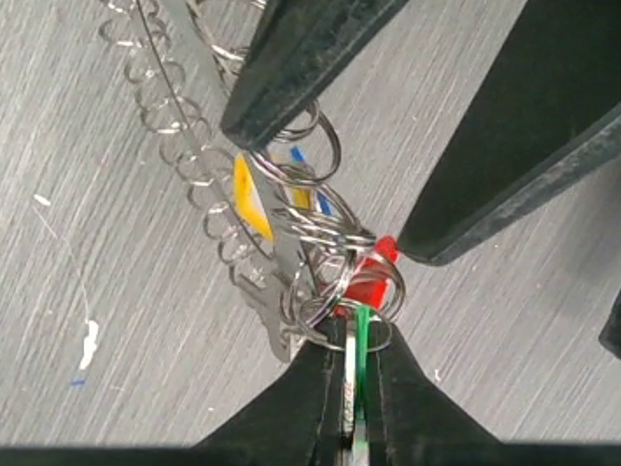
Relative to the camera, the point at (282, 56) sits at a depth of 11.4 cm.
In this photo, of the point at (600, 144) and the point at (560, 277), the more distant one is the point at (560, 277).
Along the optical axis, the point at (567, 391) is offset behind the point at (93, 347) by 15.6 cm.
